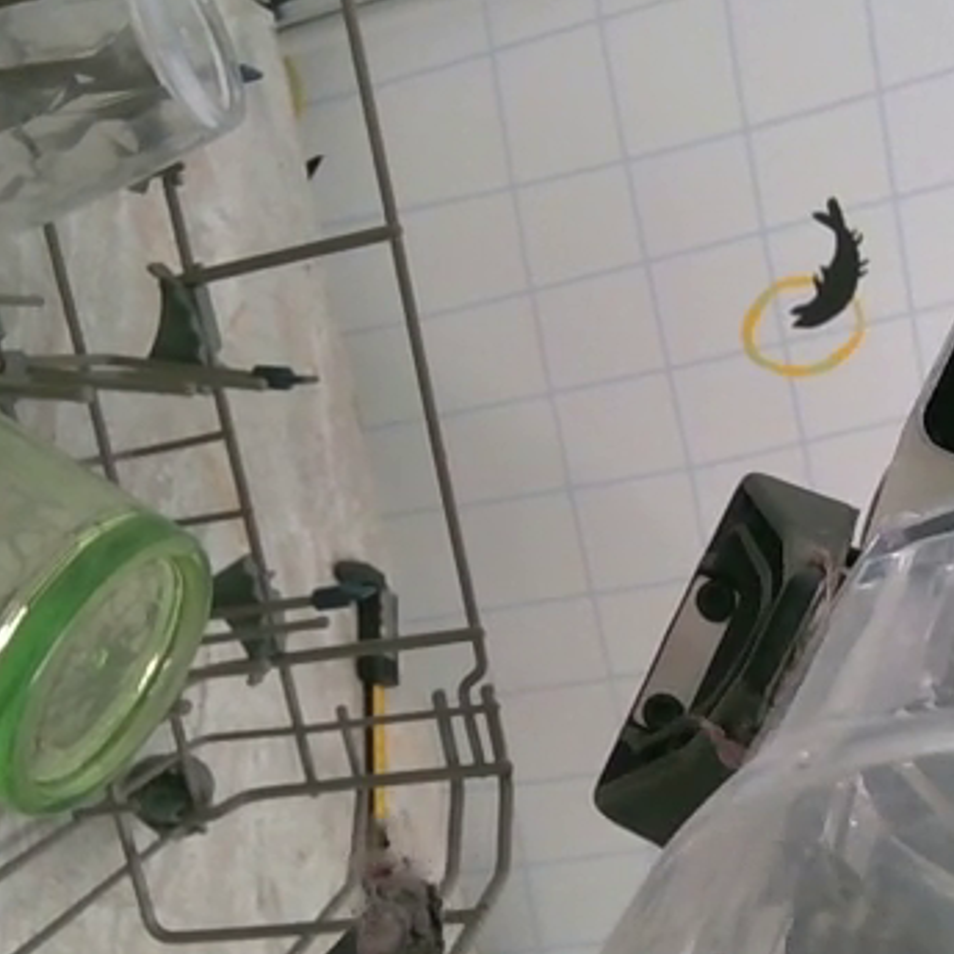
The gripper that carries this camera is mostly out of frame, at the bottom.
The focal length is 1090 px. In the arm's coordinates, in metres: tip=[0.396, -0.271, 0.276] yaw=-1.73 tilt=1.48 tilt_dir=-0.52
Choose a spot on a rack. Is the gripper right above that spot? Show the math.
Rack: pixel (264, 642)
Going straight down, the gripper lands: left of the picture
Gap right in the picture: about 0.196 m
Gap up in the picture: about 0.212 m
Picture right, in the arm's axes = (cos(yaw), sin(yaw)) = (cos(-1.73), sin(-1.73)) = (-0.159, -0.987)
Picture up, in the arm's axes = (-sin(yaw), cos(yaw)) = (0.987, -0.159)
Move = gap right * picture right + gap up * picture up = 0.196 * (-0.159, -0.987) + 0.212 * (0.987, -0.159) = (0.178, -0.227) m
Target = tip + move = (0.396, -0.271) + (0.178, -0.227) = (0.574, -0.498) m
Length of the move = sqrt(0.178^2 + (-0.227)^2) = 0.288 m
Lined up (within 0.02 m)? 0.288 >= 0.02, so no
